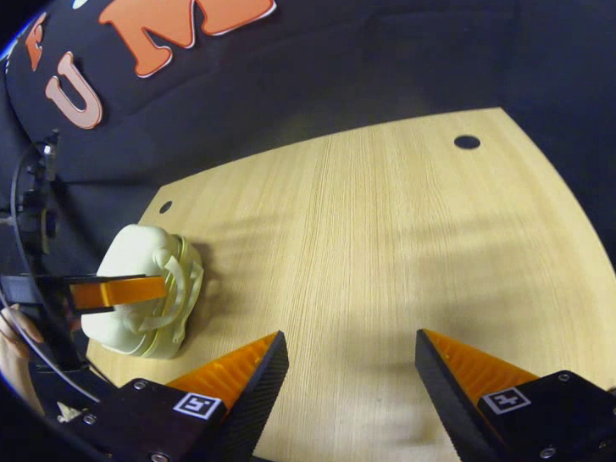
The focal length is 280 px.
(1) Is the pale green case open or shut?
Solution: The pale green case is shut.
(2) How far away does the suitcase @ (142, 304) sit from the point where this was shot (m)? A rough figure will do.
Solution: About 0.34 m.
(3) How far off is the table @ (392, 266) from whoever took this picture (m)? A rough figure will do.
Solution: Somewhere near 0.36 m.
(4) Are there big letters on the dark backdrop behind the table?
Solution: Yes, there are large letters on the dark backdrop.
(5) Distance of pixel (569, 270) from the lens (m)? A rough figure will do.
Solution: The camera is 0.23 m from pixel (569, 270).
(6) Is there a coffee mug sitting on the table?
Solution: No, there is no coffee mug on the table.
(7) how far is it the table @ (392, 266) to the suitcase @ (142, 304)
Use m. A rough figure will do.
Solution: It's about 0.37 m.
